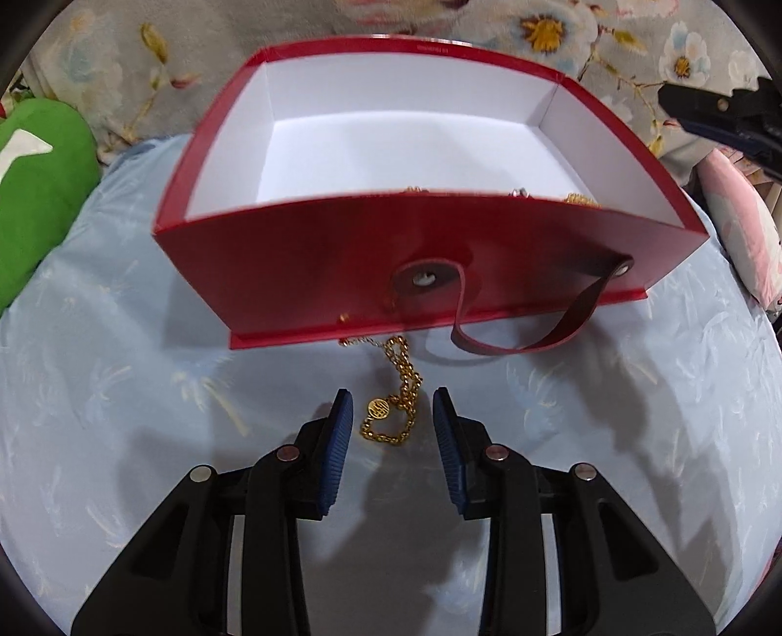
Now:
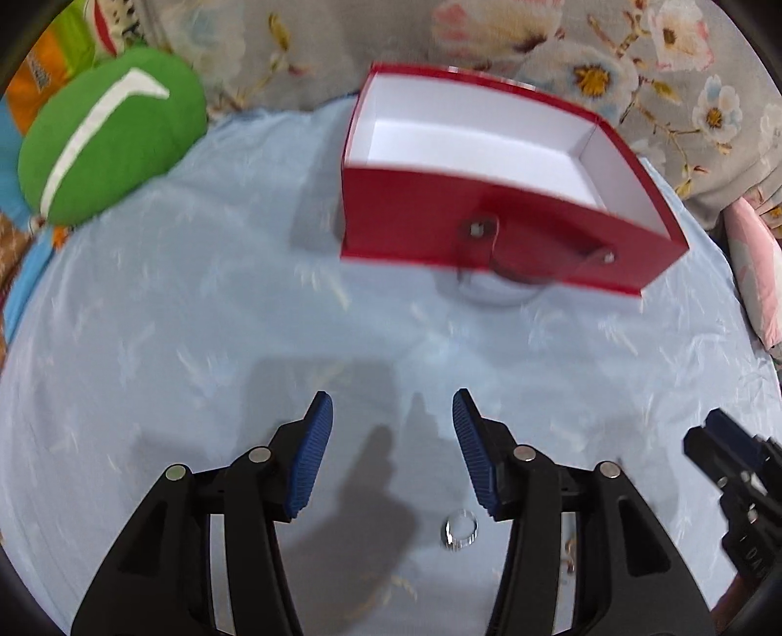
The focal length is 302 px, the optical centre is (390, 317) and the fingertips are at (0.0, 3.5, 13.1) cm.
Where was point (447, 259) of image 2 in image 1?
[384, 317]
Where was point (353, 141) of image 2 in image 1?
[202, 175]
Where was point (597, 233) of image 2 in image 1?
[602, 241]
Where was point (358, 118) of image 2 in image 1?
[217, 135]
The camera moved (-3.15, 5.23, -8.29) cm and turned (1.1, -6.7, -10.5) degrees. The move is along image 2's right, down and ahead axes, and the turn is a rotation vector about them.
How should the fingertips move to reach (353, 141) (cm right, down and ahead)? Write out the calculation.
In image 1: (202, 175)
Lens distortion: too large to triangulate
Depth: about 20.2 cm
Right of the camera: about -2.9 cm
Down from the camera: about -13.6 cm
Offset = (right, down, depth) - fingertips = (-2.9, -13.6, 20.2) - (0.0, 3.5, 13.1) = (-2.9, -17.1, 7.1) cm
Between the fingers? no
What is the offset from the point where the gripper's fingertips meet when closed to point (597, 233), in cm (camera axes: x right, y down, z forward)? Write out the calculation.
In image 1: (602, 241)
Lens distortion: large, but it has little effect on this depth
Corrected for the turn = (602, 241) rotated by (-1.1, 6.7, 10.5) degrees = (670, 287)
Parallax in x = 670 - 597 = 73 px
Pixels from centre = 670 - 390 = 280 px
Depth = (focal length * move right - pixels from centre * move ahead) / parallax = (302 * (-3.15) - 280 * (-8.29)) / 73 = (-951.3 - (-2321.2)) / 73 = 1369.9 / 73 = 18.8 cm
Right of the camera: about 16.1 cm
Down from the camera: about -6.6 cm
Offset = (right, down, depth) - fingertips = (16.1, -6.6, 18.8) - (0.0, 3.5, 13.1) = (16.1, -10.1, 5.7) cm
Between the fingers? no
